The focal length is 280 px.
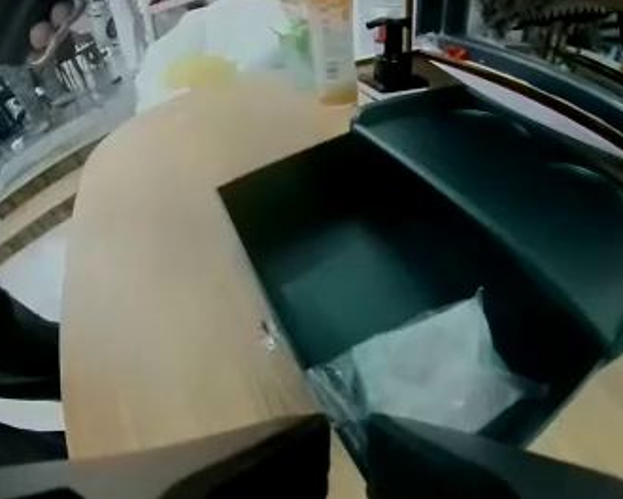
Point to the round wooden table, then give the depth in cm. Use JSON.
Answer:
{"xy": [150, 271], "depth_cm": 26.9}

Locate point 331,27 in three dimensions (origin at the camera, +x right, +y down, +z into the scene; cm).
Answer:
(1.9, -30.8, 34.8)

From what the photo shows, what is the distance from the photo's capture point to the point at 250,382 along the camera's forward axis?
0.598 ft

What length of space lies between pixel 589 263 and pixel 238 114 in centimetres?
52.1

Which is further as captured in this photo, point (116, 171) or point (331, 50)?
point (116, 171)

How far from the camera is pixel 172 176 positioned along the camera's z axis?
37.9cm

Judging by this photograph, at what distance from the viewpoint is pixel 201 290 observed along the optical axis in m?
0.242

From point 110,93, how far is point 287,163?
8.167 ft

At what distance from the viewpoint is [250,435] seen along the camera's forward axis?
75mm

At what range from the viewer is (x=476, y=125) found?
0.718 feet

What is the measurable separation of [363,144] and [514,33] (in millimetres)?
1326

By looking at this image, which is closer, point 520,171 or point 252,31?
point 520,171

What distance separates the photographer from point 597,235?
0.408 feet

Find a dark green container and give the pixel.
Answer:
[357,254]

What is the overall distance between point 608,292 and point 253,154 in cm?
38.6

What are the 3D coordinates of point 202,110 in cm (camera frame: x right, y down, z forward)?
(-21.6, -27.3, 53.3)

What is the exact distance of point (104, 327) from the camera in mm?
235

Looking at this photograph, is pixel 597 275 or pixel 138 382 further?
pixel 138 382

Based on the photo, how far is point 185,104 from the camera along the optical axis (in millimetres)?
583

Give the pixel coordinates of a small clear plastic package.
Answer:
(418,365)
